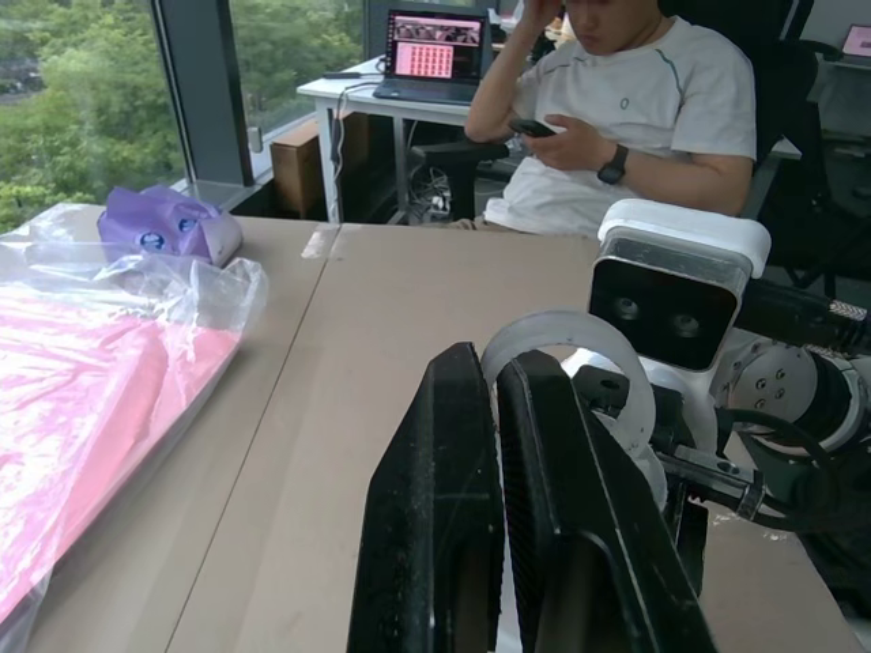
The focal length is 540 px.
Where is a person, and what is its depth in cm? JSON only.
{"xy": [626, 110], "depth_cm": 98.6}
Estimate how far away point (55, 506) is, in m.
0.296
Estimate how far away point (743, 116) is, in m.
0.933
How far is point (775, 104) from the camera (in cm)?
97.4
